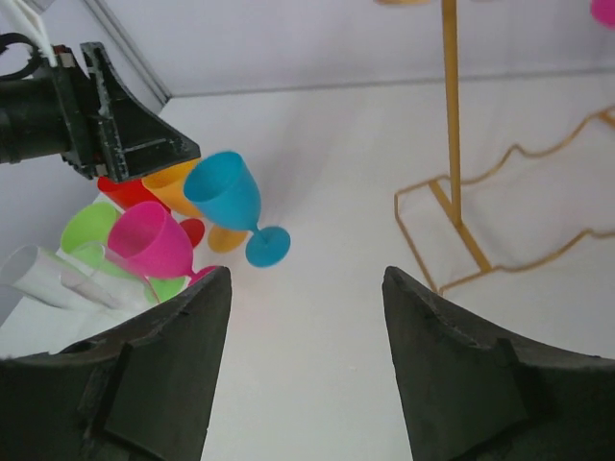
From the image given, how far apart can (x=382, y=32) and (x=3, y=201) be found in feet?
2.568

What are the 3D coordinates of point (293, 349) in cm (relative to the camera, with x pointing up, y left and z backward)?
(-15.2, 2.2, -47.9)

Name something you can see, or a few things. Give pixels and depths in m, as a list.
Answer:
- gold rack (451, 144): 0.363 m

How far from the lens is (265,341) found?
49.7 centimetres

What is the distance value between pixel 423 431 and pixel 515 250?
16.87 inches

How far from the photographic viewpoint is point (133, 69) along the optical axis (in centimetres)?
92.5

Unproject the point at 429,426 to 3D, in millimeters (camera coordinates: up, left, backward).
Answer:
(-50, -30, -94)

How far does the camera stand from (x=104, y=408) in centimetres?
5.7

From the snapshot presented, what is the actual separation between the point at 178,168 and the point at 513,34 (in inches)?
22.42

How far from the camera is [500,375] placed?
59 millimetres

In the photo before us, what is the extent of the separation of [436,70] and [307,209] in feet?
1.199

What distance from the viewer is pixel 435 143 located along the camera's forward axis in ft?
1.961

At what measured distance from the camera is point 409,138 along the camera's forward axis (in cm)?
62.1

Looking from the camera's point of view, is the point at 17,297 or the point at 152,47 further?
the point at 152,47

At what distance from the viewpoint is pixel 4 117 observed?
0.251 metres

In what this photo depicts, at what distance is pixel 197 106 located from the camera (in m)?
0.892

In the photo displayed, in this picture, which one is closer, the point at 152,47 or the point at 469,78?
the point at 469,78

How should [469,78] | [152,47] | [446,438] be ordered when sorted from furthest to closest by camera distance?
[152,47] → [469,78] → [446,438]
